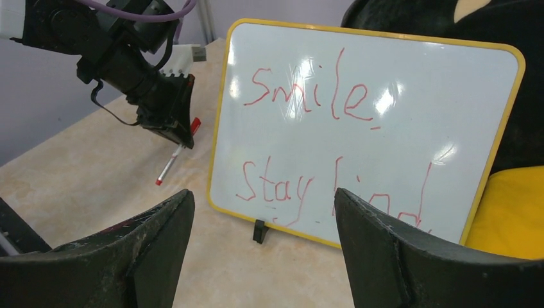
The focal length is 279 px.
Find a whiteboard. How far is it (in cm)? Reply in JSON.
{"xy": [410, 83], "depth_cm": 32.2}
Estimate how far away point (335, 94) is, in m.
0.35
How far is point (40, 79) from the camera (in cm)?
59.1
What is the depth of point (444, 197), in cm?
32.7
